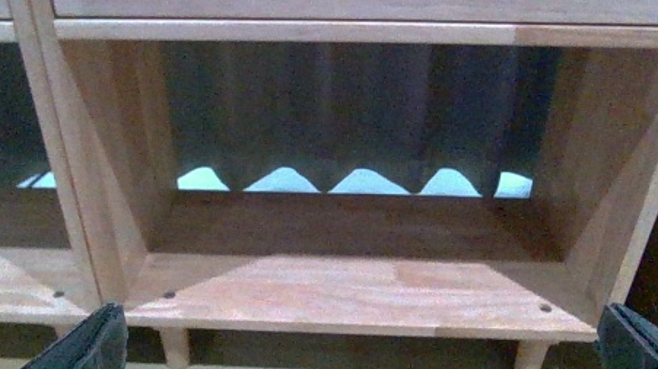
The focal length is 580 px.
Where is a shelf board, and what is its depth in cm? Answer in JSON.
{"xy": [337, 264], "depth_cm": 75.1}
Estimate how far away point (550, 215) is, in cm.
77.9
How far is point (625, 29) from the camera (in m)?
0.459
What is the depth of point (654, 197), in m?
0.556
